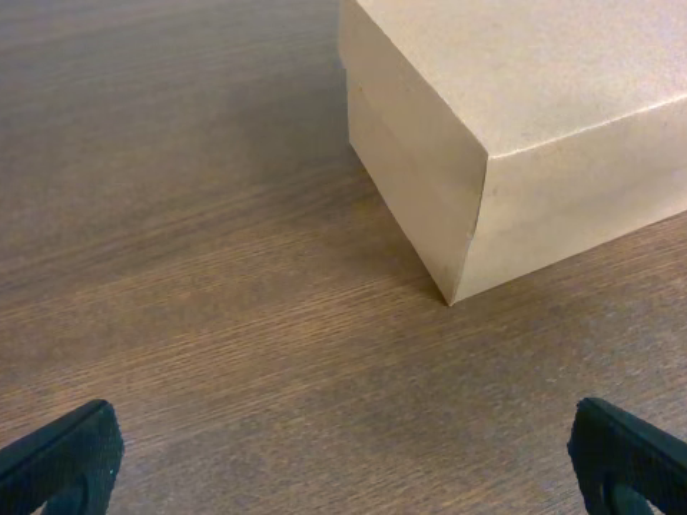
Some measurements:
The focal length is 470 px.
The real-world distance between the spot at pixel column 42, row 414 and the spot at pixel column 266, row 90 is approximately 9.7 inches.
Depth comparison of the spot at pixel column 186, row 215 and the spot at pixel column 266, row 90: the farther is the spot at pixel column 266, row 90.
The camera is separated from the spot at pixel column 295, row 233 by 10.4 inches.
